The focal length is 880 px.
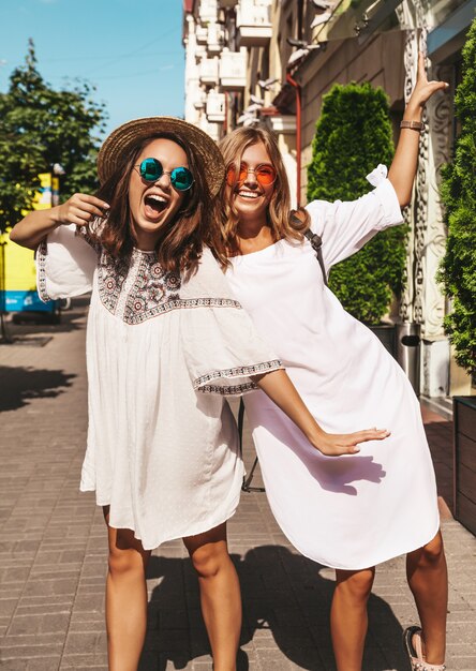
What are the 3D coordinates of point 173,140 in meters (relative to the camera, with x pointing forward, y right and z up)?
(2.85, -0.21, 0.63)

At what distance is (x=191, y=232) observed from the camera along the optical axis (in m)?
2.84

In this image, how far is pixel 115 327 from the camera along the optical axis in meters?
2.81

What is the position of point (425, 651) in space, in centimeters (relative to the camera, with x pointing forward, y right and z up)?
(321, 68, -116)

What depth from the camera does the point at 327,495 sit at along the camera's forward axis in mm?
2908

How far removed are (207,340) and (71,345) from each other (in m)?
16.0

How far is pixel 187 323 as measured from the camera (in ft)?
9.11

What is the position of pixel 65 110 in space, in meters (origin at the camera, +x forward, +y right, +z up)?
(25.08, -4.92, 6.43)

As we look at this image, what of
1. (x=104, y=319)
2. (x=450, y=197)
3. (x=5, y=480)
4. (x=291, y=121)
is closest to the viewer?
(x=104, y=319)

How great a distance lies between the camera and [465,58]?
4676 mm

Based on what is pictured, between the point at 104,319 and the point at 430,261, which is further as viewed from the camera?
the point at 430,261

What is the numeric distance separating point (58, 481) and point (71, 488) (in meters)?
0.25

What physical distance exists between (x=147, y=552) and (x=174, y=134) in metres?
1.43

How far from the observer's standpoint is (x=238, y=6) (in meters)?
25.7

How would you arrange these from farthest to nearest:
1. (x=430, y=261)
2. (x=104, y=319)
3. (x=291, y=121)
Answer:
1. (x=291, y=121)
2. (x=430, y=261)
3. (x=104, y=319)

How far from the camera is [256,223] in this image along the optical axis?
302 cm

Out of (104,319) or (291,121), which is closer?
(104,319)

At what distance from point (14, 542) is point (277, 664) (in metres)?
2.23

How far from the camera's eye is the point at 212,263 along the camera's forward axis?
2.84 metres

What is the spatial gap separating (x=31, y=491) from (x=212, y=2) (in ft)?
140

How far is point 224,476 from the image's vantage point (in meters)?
2.97

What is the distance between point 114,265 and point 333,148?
8.12m

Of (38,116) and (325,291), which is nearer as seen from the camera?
(325,291)
